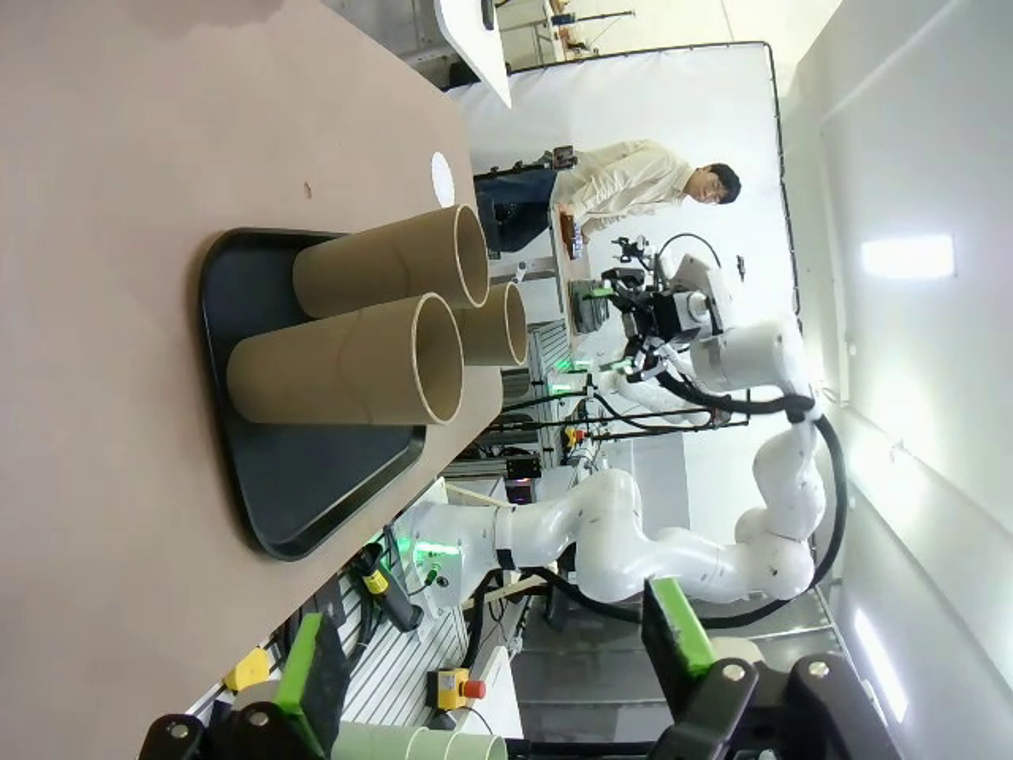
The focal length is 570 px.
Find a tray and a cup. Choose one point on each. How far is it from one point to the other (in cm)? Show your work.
Tray: pixel (304, 478), depth ~ 48.3 cm
Cup: pixel (431, 252), depth ~ 42.5 cm
Difference in the image plane ~ 21.8 cm
Depth difference = 48.3 - 42.5 = 5.8 cm
Straight-line distance = sqrt(difference in the image plane**2 + depth difference**2) = sqrt(21.8**2 + 5.8**2) = 22.6 cm
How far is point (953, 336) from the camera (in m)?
2.080
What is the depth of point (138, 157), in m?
0.301
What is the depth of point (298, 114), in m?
0.490
